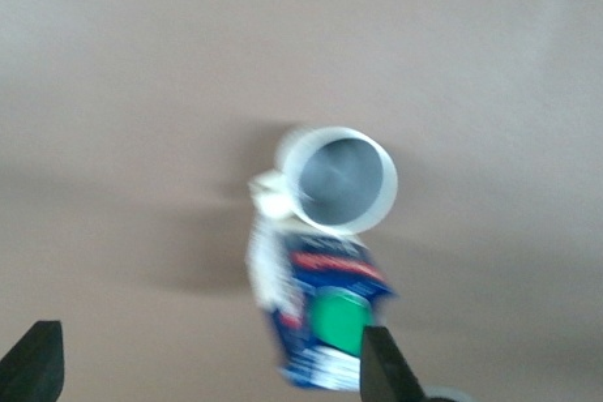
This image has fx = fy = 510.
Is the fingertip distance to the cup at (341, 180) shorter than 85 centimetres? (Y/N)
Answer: Y
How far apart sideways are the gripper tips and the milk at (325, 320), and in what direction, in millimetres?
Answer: 63 right
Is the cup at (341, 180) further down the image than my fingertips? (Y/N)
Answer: N
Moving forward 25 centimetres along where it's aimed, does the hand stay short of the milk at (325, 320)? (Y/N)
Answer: N
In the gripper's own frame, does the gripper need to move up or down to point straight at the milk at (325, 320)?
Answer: down
